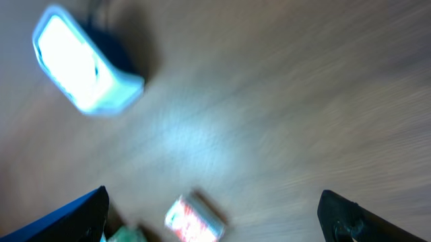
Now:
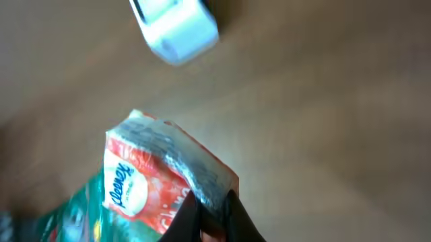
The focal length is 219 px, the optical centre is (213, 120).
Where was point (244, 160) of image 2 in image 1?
[190, 189]
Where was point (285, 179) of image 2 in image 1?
[221, 201]
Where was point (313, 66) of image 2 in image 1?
[223, 111]
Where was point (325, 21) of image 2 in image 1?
[225, 70]
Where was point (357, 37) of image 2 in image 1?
[250, 86]
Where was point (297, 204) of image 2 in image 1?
[232, 219]
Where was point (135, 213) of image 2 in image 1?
out of view
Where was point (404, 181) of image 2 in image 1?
[294, 198]
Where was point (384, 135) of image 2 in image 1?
[279, 166]
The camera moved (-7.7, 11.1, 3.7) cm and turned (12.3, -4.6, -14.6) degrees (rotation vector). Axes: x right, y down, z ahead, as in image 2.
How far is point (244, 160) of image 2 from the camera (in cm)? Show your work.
In image 1: (190, 189)
Lens distortion: small
Without the rotation = (190, 189) rotated by (-12.3, 4.6, 14.6) degrees = (182, 237)
Parallax in y = 237 − 160 = 77 px
Pixels from centre = 237 − 120 = 117 px
Depth = (focal length × move down − pixels from centre × move ahead) ÷ parallax = (219 × 11.1 − 117 × 3.7) ÷ 77 = (2430.9 − 432.9) ÷ 77 = 1998 ÷ 77 = 25.9 cm
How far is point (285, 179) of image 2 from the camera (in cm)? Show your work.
In image 1: (221, 201)
Lens distortion: small
Without the rotation = (221, 201) rotated by (-12.3, 4.6, 14.6) degrees = (211, 262)
Parallax in y = 262 − 179 = 83 px
Pixels from centre = 262 − 120 = 142 px
Depth = (focal length × move down − pixels from centre × move ahead) ÷ parallax = (219 × 11.1 − 142 × 3.7) ÷ 83 = (2430.9 − 525.4) ÷ 83 = 1905.5 ÷ 83 = 23.0 cm
